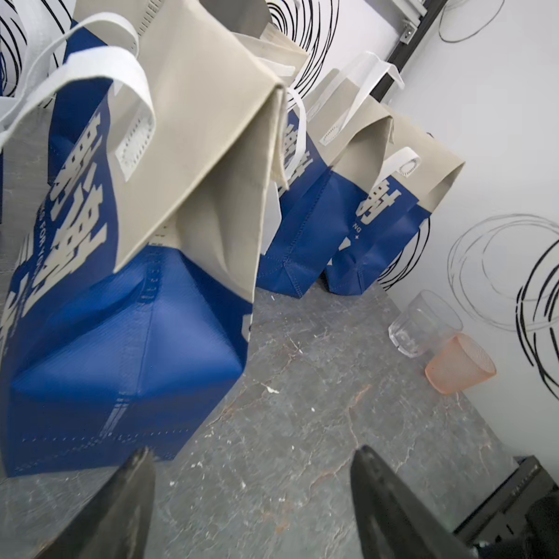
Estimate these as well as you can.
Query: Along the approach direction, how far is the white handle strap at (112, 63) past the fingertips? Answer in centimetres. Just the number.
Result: 7.9
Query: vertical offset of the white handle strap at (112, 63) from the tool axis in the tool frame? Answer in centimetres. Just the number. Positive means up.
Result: 10.4
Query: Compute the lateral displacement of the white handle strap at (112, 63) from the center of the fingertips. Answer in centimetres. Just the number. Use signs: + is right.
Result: -5.3
